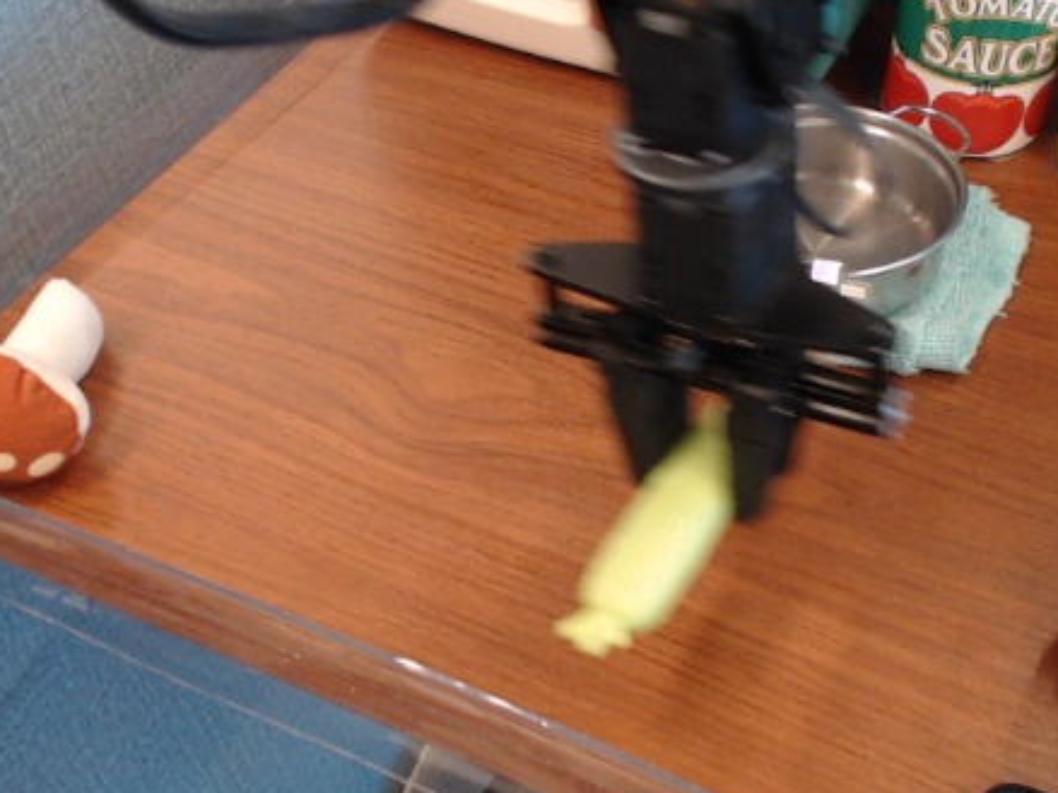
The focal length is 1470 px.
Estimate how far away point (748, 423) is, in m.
0.378
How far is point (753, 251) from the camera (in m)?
0.363
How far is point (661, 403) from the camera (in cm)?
40.5
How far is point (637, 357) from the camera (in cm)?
38.7
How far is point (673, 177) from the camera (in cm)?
33.5
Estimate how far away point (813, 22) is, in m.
0.340
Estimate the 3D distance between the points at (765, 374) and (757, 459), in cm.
2.5
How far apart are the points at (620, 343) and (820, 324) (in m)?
0.056
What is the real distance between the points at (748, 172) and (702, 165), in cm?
1.1
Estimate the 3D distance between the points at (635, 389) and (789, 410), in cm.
4.1
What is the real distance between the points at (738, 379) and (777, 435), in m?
0.017
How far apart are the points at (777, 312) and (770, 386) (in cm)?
1.9
